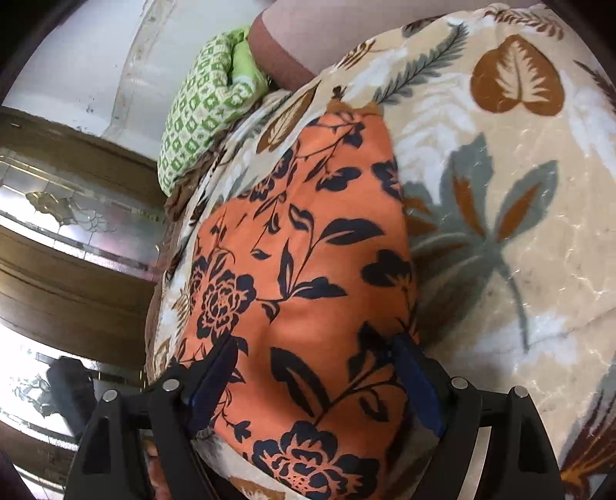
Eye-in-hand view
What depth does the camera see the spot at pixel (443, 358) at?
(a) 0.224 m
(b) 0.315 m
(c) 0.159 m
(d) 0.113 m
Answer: (d) 0.113 m
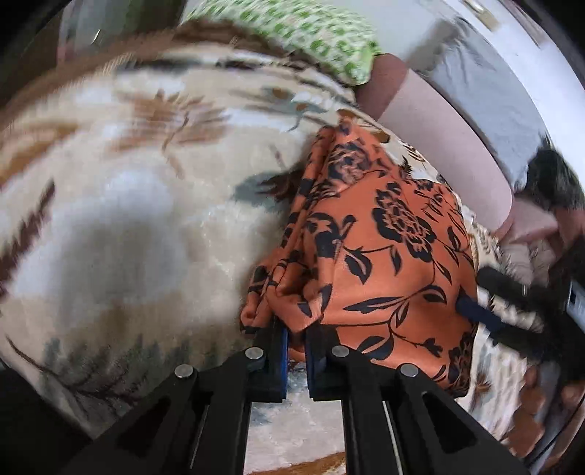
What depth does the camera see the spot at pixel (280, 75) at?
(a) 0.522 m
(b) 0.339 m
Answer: (b) 0.339 m
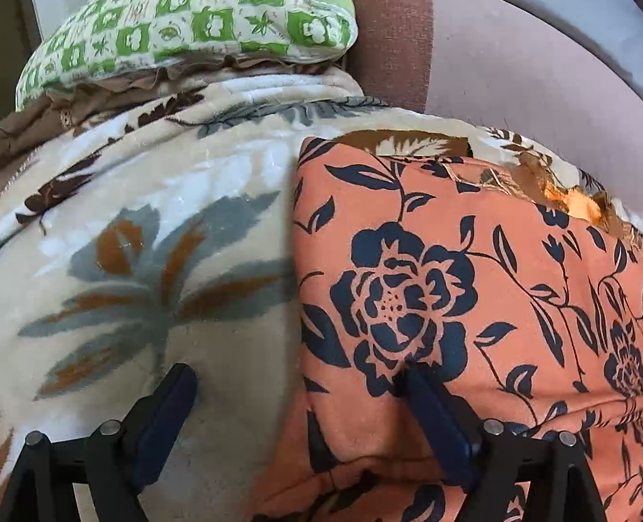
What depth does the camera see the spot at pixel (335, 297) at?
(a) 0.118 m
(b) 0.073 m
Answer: (a) 0.118 m
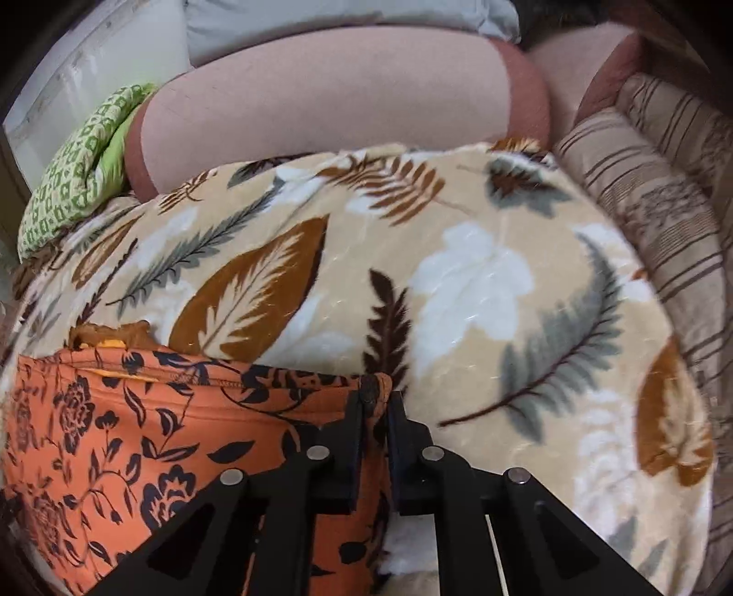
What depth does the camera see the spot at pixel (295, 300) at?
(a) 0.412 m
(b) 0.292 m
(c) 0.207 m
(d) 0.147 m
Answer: (c) 0.207 m
